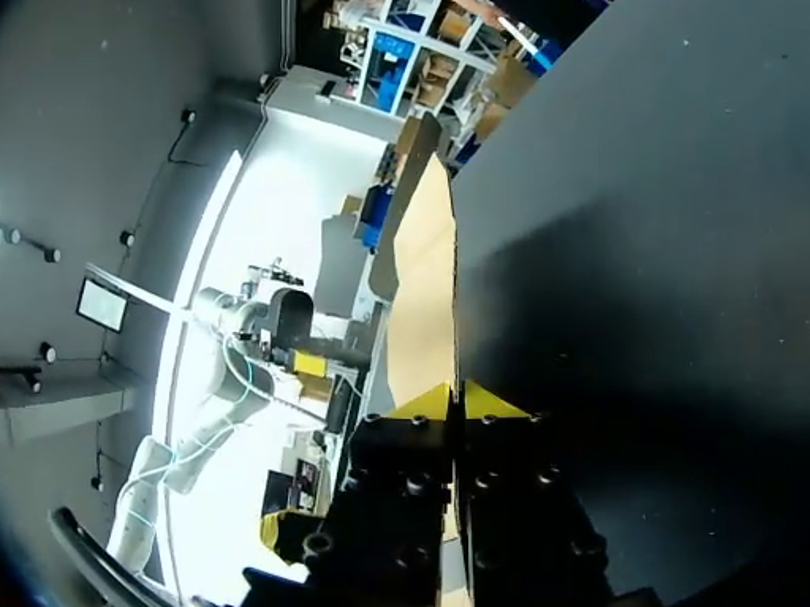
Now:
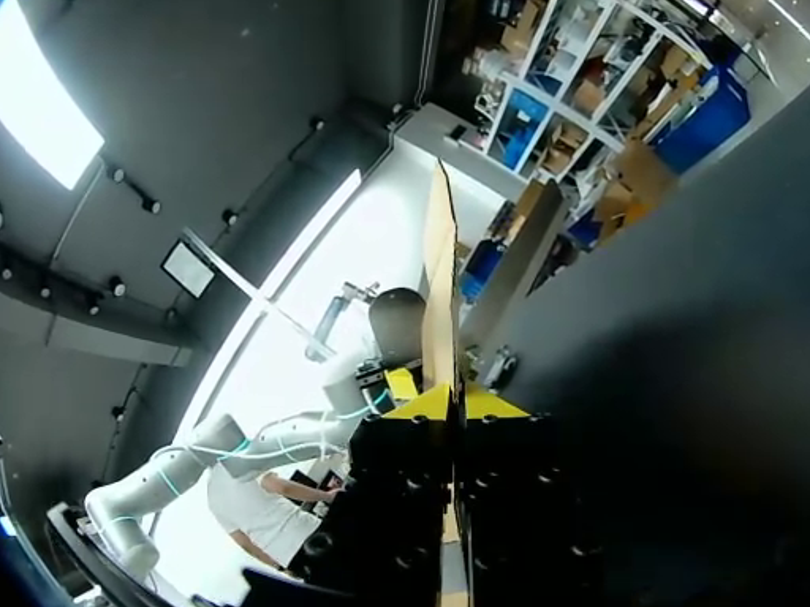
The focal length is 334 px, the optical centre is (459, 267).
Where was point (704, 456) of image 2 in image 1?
[588, 325]
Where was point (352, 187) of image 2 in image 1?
[234, 169]
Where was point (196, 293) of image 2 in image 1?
[116, 326]
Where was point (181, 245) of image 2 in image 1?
[88, 283]
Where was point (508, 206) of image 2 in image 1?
[390, 148]
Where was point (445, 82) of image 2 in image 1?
[307, 42]
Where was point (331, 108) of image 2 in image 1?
[199, 96]
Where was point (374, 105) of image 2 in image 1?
[241, 82]
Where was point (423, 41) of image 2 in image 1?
[281, 6]
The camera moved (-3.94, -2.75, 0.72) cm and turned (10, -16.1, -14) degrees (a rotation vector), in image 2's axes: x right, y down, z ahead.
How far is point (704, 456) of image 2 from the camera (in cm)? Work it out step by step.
Match in image 1: (588, 325)
Lens distortion: too large to triangulate
Estimated depth ≈ 12.5 cm
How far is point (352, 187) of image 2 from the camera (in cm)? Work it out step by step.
Match in image 1: (234, 169)
Lens distortion: too large to triangulate
Estimated depth ≈ 356.4 cm
